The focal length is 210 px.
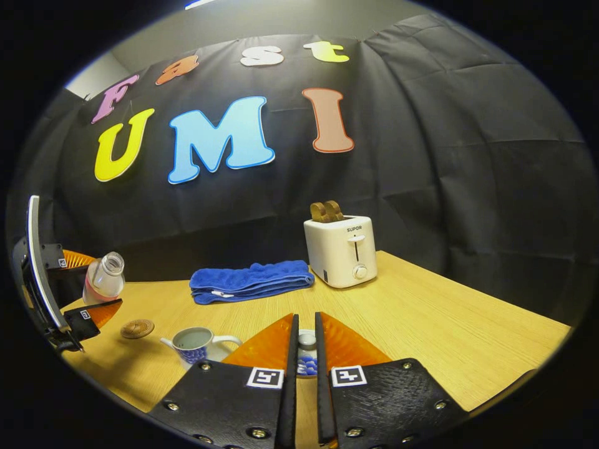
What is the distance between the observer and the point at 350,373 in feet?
0.197

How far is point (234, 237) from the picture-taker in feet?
1.980

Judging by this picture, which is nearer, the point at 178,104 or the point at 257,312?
the point at 257,312

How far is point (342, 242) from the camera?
41.0 centimetres

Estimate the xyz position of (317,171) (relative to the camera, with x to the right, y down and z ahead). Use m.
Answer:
(0.060, -0.198, 0.636)

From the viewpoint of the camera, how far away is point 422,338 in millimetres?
193

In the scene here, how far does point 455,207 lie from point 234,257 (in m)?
0.738

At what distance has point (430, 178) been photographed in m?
0.559

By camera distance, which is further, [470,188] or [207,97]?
[207,97]

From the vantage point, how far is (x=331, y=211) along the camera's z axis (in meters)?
0.501

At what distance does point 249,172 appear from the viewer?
59.4 cm

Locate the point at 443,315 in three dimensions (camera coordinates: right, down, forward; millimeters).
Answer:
(232, 165, 228)

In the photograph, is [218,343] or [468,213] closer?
[218,343]

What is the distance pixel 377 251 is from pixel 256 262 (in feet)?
1.415

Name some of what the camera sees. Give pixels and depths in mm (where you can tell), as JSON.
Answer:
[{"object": "bottle", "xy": [105, 277]}, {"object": "open teapot", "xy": [197, 343]}, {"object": "table", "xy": [434, 337], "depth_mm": 186}, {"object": "round brown coaster", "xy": [137, 328]}, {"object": "towel", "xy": [250, 280], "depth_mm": 476}]

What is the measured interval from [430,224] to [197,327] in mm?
718

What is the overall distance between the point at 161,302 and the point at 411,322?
58.4 centimetres

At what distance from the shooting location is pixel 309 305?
0.373m
